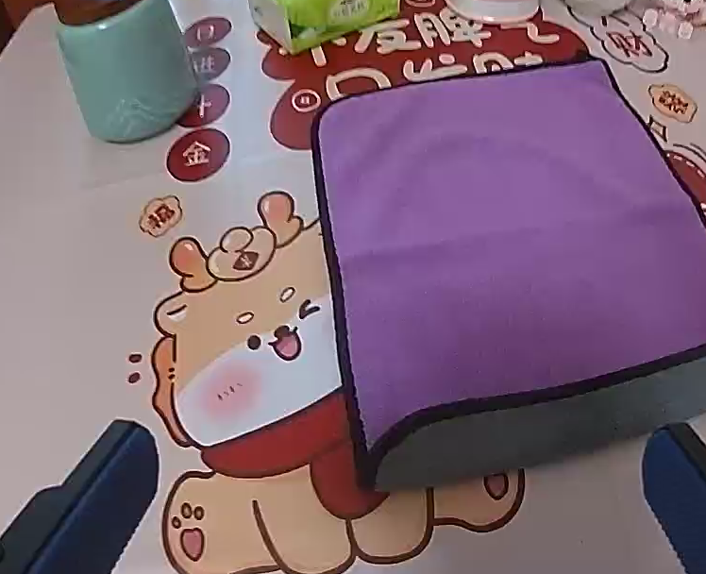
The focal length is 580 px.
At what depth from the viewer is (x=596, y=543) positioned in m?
0.283

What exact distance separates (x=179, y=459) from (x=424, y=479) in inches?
5.73

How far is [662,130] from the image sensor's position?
0.457 metres

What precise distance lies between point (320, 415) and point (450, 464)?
8.3 centimetres

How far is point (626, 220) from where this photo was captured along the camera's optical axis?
1.307 feet

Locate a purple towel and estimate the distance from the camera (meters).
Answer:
(512, 238), 0.396 meters

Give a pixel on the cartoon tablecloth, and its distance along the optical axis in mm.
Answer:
(247,342), 371 mm

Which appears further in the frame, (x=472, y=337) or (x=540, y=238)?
(x=540, y=238)

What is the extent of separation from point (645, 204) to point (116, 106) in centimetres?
43.9

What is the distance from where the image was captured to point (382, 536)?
0.979 ft

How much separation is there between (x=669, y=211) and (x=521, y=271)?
0.141 m

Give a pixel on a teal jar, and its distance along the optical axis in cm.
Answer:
(125, 68), 42.6 cm

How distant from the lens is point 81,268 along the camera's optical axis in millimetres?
415

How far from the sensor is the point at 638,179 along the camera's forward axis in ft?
1.377

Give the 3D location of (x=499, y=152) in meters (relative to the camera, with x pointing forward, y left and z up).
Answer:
(0.441, -0.116, 0.106)

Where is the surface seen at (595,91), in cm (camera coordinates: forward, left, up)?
(48.0, -22.1, 18.0)

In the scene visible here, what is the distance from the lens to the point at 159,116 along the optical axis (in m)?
0.472

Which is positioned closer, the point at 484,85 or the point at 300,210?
the point at 300,210

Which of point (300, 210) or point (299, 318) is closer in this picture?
point (299, 318)

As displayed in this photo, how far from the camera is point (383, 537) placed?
0.976ft
